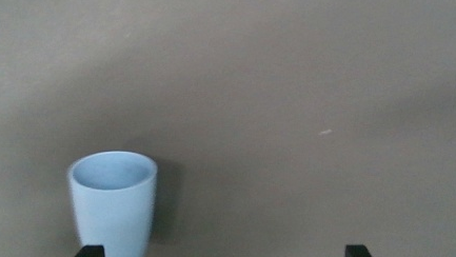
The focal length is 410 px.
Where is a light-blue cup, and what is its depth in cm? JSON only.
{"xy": [127, 209], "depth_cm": 35.3}
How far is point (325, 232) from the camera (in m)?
0.417
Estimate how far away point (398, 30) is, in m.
0.359
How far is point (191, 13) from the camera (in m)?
0.375
